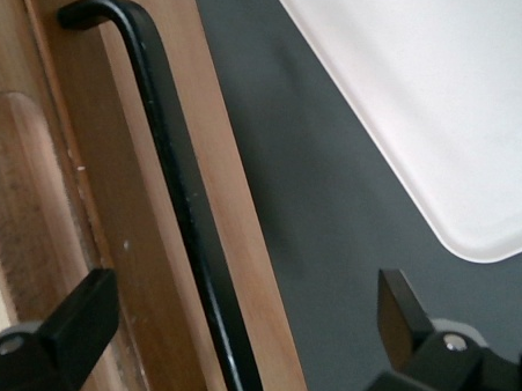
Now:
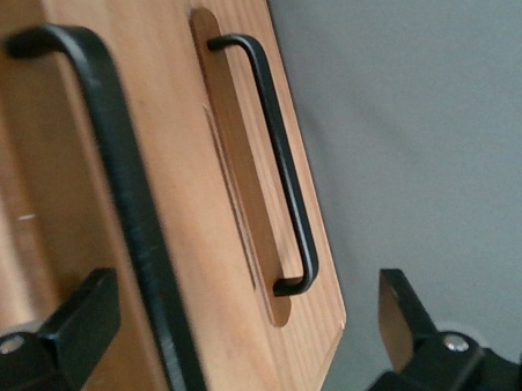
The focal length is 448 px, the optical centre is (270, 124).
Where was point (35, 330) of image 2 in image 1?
on the gripper
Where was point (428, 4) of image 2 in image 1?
hidden
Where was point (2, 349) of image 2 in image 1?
on the gripper
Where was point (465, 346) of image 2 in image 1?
on the gripper
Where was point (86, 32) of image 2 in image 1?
moved
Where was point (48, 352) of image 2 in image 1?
on the gripper
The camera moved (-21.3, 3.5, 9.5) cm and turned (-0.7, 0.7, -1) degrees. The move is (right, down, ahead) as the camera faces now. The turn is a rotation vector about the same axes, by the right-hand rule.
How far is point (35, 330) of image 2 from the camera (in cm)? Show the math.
Match in image 1: it moves with the camera, so can't triangulate
Depth by eye ≈ 11.1 cm
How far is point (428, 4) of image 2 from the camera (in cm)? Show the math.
Match in image 1: hidden, so can't triangulate
Depth by eye ≈ 34.3 cm
